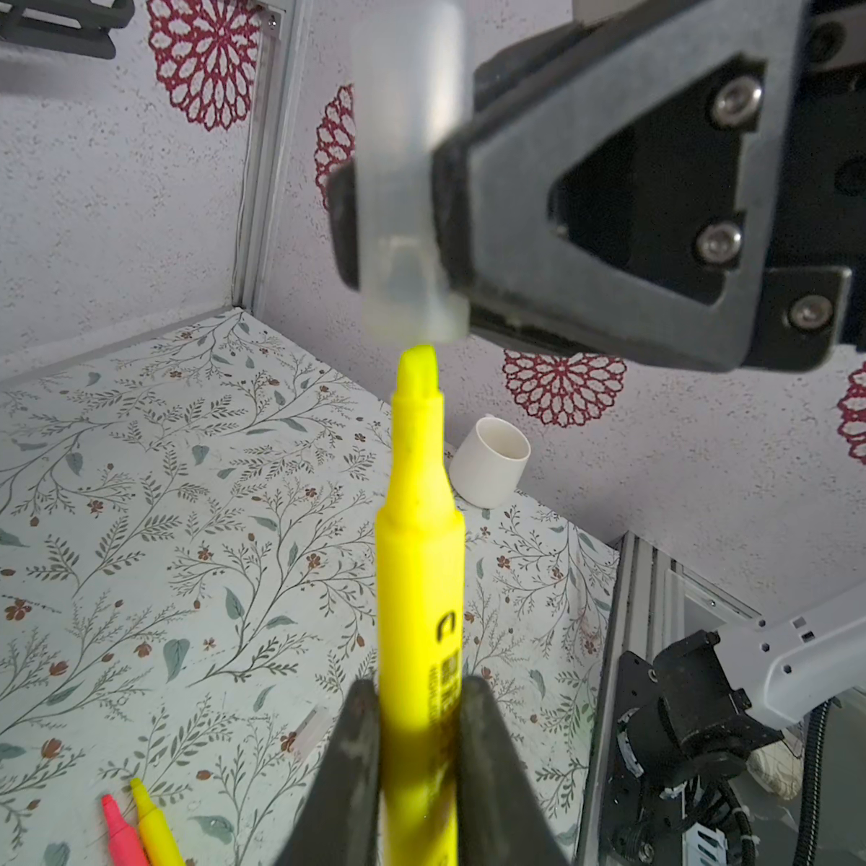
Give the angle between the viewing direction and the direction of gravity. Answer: 55 degrees
